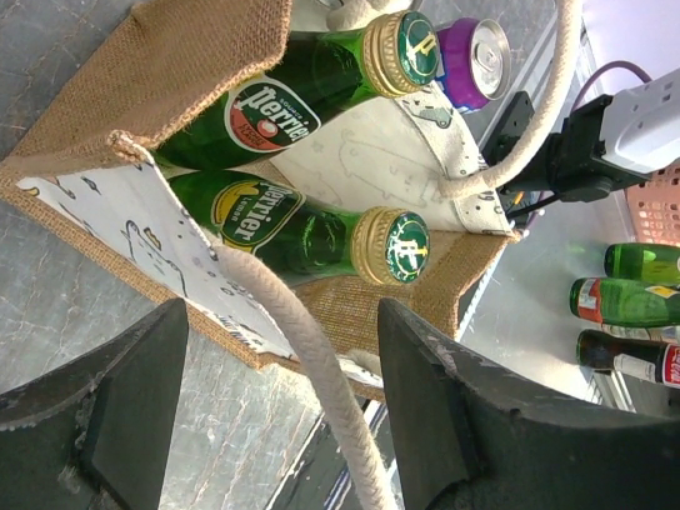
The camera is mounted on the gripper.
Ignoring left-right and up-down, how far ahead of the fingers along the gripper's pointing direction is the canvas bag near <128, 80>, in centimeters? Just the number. 14.3
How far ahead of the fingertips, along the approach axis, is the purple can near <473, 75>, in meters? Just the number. 0.210
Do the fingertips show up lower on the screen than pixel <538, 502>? no
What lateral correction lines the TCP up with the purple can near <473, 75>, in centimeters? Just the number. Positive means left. -12.7
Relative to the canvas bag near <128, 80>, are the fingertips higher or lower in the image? lower
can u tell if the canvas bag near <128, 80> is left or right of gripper left
